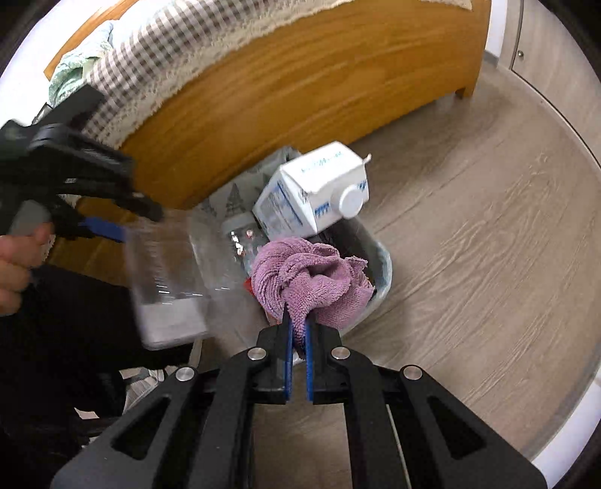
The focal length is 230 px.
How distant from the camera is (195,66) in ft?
0.57

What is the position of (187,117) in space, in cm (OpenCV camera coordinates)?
(-13.8, -16.4, 22.7)

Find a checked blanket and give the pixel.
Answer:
(180, 45)

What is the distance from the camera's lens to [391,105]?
387 millimetres

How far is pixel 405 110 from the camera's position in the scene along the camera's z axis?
1.378ft

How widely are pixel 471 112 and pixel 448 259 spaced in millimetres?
473

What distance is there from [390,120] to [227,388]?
554mm

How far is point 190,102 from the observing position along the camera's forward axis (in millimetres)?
211

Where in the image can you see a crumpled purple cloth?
(308, 278)

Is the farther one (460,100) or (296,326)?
(460,100)

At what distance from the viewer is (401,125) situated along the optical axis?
0.48 meters

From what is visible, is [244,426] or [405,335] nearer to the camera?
[244,426]

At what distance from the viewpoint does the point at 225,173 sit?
1.131 ft

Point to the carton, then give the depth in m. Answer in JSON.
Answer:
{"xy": [308, 199], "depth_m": 0.195}

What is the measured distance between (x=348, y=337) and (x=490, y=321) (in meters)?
0.29

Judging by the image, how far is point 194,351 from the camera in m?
0.43

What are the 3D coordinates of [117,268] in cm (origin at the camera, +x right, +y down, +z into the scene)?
(-36.8, 3.6, 36.0)

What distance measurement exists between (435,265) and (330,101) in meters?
0.34

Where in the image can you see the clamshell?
(169, 278)

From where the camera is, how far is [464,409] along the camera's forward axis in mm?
45

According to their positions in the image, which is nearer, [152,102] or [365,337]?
[152,102]
